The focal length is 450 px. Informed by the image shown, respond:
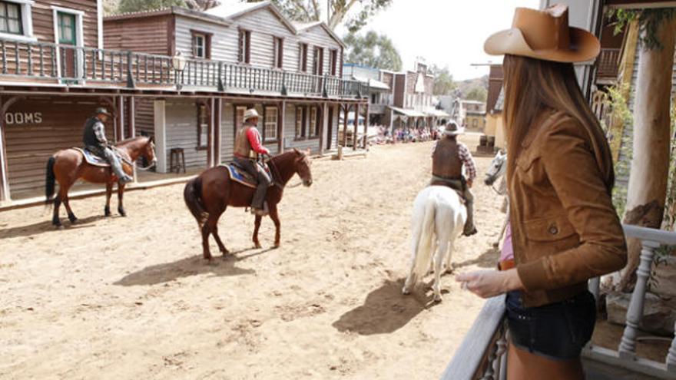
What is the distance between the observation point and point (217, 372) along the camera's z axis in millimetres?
4484

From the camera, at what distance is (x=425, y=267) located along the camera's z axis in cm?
620

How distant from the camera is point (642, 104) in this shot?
480 cm

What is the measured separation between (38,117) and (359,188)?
947cm

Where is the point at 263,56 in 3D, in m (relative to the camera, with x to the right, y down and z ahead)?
(-3.34, -5.97, 20.05)

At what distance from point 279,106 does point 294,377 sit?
15.5m

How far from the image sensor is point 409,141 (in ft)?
123

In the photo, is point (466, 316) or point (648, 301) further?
point (466, 316)

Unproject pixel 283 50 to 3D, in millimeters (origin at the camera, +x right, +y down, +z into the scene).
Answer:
(-2538, -6552, 21047)

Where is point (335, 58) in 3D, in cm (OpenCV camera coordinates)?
(-15, -716, 2447)

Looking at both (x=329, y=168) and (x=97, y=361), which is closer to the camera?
(x=97, y=361)

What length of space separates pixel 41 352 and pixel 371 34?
240 feet

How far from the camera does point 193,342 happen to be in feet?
16.5

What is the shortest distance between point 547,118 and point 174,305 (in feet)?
18.4

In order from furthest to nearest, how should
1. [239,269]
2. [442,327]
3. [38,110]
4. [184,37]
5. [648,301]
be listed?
1. [184,37]
2. [38,110]
3. [239,269]
4. [442,327]
5. [648,301]

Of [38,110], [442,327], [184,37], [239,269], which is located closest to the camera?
[442,327]

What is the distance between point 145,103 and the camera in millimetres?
16609

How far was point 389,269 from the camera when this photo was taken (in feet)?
24.5

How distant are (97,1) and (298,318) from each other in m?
12.3

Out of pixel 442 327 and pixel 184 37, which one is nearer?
pixel 442 327

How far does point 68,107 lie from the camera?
13.1 meters

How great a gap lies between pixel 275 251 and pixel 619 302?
542 cm

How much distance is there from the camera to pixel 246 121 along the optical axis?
305 inches
